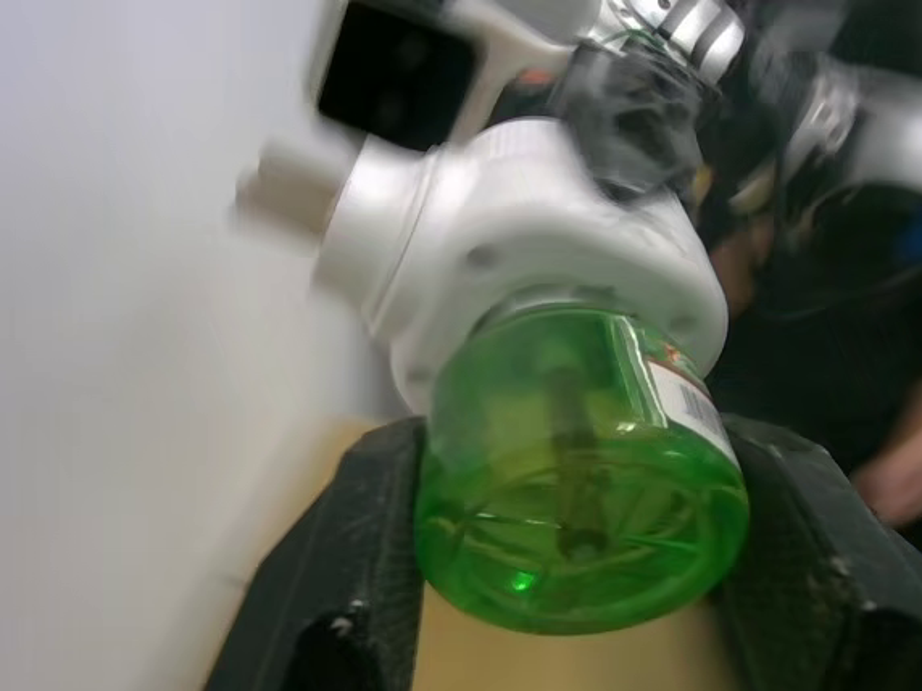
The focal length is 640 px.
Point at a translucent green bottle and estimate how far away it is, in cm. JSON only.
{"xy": [582, 508], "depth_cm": 7.5}
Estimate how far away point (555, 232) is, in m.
0.09
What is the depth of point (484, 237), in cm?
9.4
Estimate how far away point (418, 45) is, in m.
0.16
